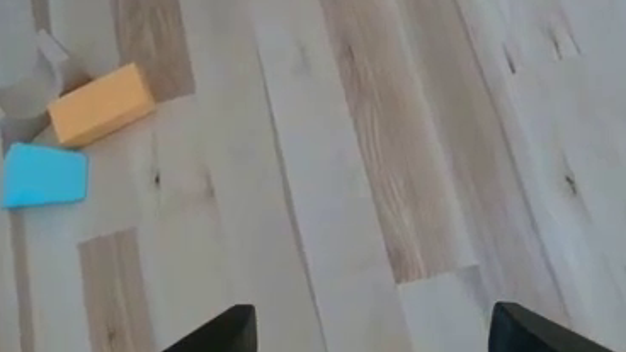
Query: If you faced the camera, which of your ears, right or left, would be farther from the light blue block at pixel (x=46, y=172)?
Result: left
Query: Does a rightward nudge carry the light blue block at pixel (x=46, y=172) away from the centre or toward the centre of the image?
Result: toward the centre
